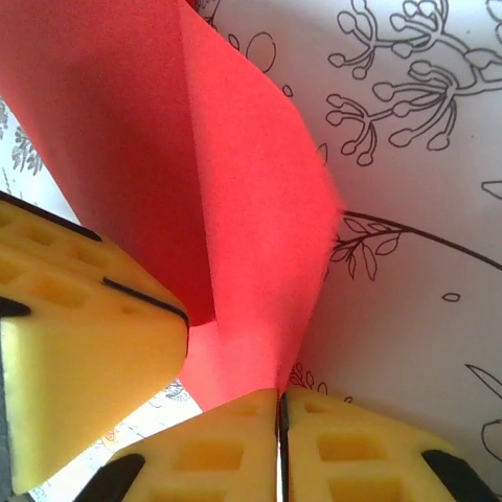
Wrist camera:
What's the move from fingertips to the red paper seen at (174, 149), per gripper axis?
29 mm left, then 50 mm up, then 44 mm forward.

